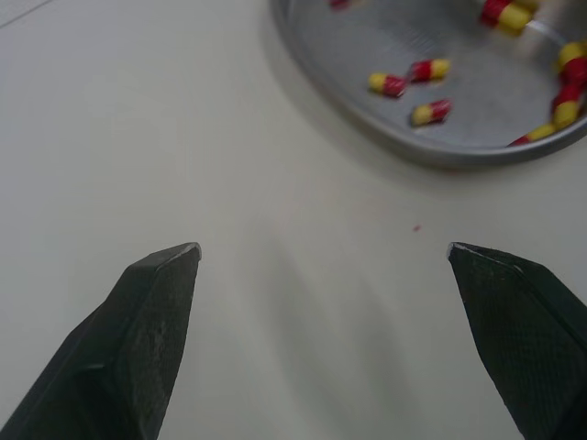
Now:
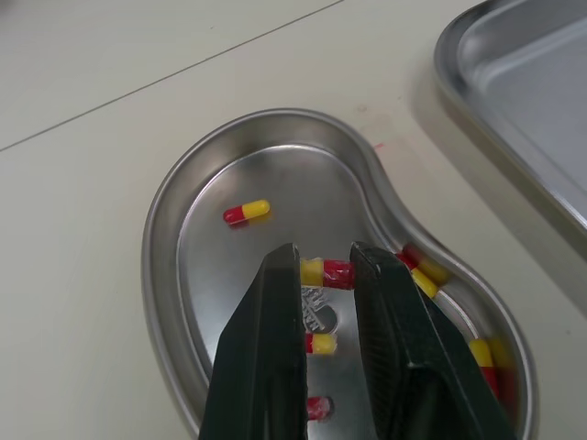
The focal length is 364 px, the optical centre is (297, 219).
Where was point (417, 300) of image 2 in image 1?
on the gripper
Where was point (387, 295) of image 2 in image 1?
on the gripper
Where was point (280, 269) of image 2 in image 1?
on the gripper
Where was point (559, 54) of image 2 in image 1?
out of view
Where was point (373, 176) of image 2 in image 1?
out of view
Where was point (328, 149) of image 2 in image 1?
out of view
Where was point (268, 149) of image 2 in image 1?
out of view
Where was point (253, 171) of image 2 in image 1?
out of view
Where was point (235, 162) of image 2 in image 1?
out of view
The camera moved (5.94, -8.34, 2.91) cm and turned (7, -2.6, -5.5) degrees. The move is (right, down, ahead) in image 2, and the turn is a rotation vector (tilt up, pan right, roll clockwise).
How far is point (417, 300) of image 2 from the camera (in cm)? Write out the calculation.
In image 1: it moves with the camera, so can't triangulate
Depth ≈ 7.0 cm
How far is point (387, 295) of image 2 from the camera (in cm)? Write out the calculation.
In image 1: it moves with the camera, so can't triangulate
Depth ≈ 7.1 cm
